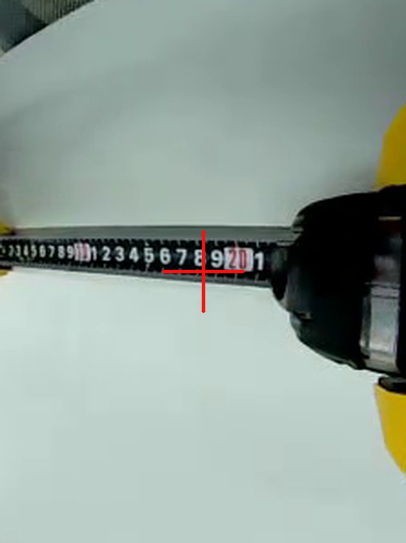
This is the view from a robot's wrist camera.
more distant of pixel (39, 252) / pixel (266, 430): Pixel (39, 252)
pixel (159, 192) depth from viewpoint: 20.7 centimetres
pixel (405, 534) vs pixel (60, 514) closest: Pixel (405, 534)
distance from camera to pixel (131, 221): 21.8 centimetres
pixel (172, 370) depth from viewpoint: 21.0 centimetres
